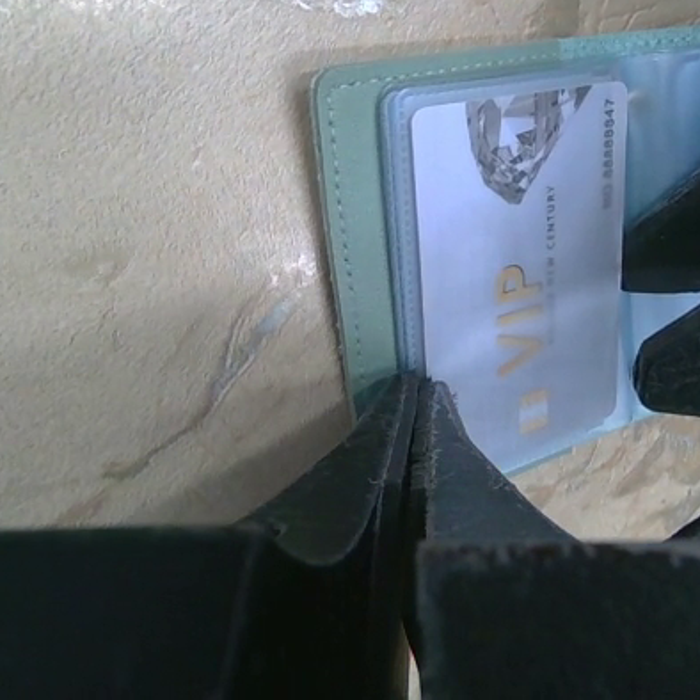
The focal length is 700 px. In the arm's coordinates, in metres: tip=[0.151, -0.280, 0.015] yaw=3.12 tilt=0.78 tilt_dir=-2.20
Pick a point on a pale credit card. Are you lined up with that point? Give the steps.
Pale credit card: at (517, 167)
Where the gripper would land, going straight down: (404, 384)
Error right in the image ≈ 0.022 m
Error up in the image ≈ 0.047 m
Image right, in the arm's axes = (cos(yaw), sin(yaw)) = (cos(3.12), sin(3.12)) = (-1.000, 0.022)
Image up, in the arm's axes = (-sin(yaw), cos(yaw)) = (-0.022, -1.000)
Move = error right × image right + error up × image up = 0.022 × (-1.000, 0.022) + 0.047 × (-0.022, -1.000) = (-0.023, -0.047) m
Goal = tip + move = (0.151, -0.280) + (-0.023, -0.047) = (0.128, -0.327) m
Distance to move = √((-0.023)² + (-0.047)²) = 0.052 m
Lined up (within 0.02 m)? 0.052 ≥ 0.02, so no
